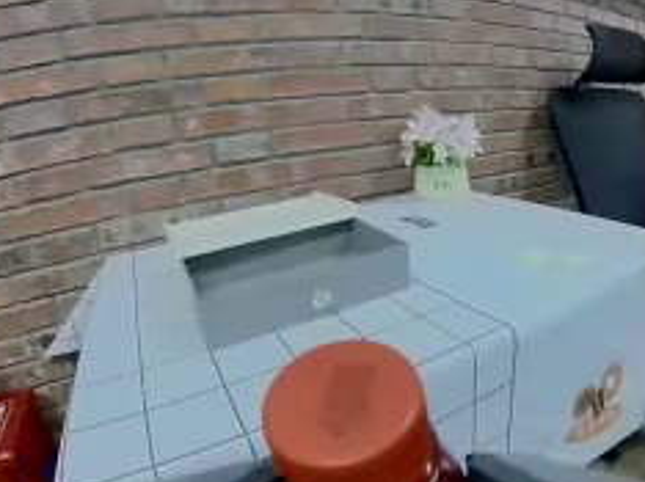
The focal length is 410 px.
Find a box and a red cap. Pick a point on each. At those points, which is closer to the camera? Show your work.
Box: at (285, 263), depth ≈ 54.4 cm
Red cap: at (345, 414), depth ≈ 6.7 cm
Comparison: 6.7 < 54.4
Closer to the camera: red cap
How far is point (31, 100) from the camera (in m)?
0.589
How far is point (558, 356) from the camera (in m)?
0.429
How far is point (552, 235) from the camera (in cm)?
63.0
